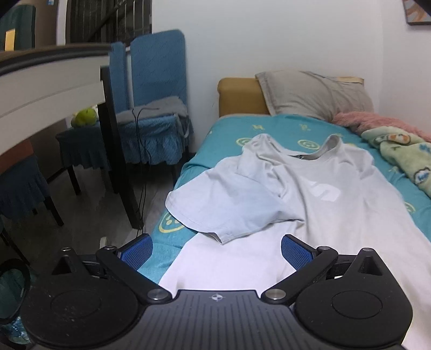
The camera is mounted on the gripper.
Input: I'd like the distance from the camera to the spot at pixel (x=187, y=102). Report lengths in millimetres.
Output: ~1176 millimetres
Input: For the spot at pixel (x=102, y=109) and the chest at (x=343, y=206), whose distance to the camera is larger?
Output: The spot at pixel (x=102, y=109)
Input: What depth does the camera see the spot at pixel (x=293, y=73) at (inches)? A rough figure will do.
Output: ~34 inches
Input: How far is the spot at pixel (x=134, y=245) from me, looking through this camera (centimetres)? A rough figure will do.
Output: ~11 centimetres
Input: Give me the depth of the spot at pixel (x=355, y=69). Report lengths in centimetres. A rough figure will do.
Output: ~87 centimetres
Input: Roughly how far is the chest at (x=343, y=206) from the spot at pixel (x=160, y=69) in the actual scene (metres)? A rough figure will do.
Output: ~1.19 metres
